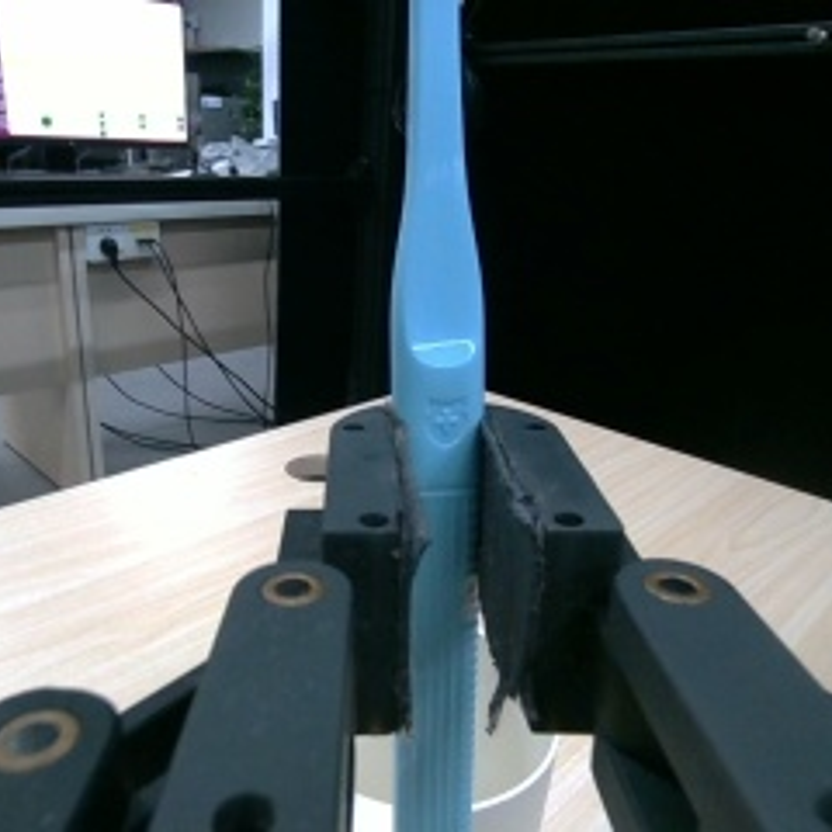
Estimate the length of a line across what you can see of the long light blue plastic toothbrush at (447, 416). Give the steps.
Physical size ≈ 1.0 cm
Endpoints: (400, 416), (480, 416)
Size in pixels = 480 − 400 = 80 px
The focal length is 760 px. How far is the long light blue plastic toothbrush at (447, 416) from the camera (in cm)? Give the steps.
Distance from the camera = focal length × physical size / size in pixels = 760 × 1.0 / 80 = 9.5 cm
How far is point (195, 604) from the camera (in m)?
0.392
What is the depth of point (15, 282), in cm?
141.0
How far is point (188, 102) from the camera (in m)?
1.802
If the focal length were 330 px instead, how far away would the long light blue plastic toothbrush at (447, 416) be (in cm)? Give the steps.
Distance from the camera = focal length × physical size / size in pixels = 330 × 1.0 / 80 = 4.1 cm
